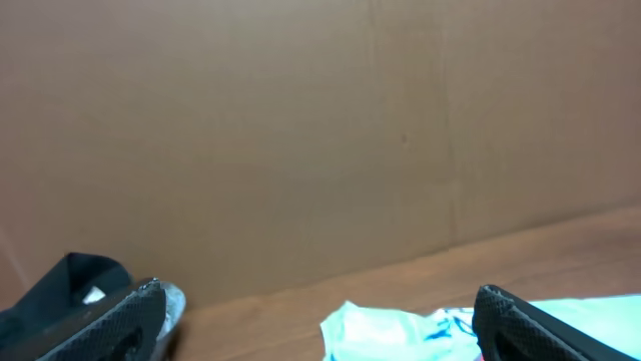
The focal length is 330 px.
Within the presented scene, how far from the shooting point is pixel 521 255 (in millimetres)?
614

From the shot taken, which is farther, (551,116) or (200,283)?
(551,116)

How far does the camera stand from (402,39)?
1.914 feet

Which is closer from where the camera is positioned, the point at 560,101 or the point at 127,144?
the point at 127,144

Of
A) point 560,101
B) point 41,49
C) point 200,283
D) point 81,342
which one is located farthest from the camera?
point 560,101

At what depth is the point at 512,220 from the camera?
717 mm

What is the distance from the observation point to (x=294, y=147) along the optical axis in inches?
23.10

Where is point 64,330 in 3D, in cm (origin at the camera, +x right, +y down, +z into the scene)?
(-5.0, 2.9, 6.3)

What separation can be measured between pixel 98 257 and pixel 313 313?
1.175 feet

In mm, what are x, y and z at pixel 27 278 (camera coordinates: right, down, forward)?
(-505, 166, 552)

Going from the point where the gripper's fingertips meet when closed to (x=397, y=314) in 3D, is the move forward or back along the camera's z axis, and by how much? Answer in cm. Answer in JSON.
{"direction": "forward", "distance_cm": 39.2}

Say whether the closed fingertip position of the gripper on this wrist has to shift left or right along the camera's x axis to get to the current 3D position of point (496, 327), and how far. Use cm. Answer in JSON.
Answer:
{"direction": "right", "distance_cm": 4.6}

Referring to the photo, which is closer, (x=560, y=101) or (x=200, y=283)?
(x=200, y=283)

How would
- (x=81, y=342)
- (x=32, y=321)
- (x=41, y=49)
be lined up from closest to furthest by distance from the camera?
(x=81, y=342)
(x=32, y=321)
(x=41, y=49)

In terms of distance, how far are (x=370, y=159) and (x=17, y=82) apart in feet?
1.887

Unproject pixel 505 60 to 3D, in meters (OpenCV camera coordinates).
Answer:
(0.359, -0.237, 0.633)

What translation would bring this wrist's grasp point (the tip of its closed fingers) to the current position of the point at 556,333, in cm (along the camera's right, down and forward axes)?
(4.8, -0.3, -3.0)

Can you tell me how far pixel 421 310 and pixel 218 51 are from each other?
0.525 m

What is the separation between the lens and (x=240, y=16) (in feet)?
1.716

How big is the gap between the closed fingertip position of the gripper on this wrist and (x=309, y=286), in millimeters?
566

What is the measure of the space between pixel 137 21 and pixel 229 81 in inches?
6.28

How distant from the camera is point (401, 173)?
639 millimetres

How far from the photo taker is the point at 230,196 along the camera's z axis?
58.3cm

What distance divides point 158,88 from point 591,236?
2.765 feet

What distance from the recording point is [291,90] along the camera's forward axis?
0.564m

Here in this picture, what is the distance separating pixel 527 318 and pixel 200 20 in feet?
1.894

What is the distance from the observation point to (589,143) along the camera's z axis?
71.4cm
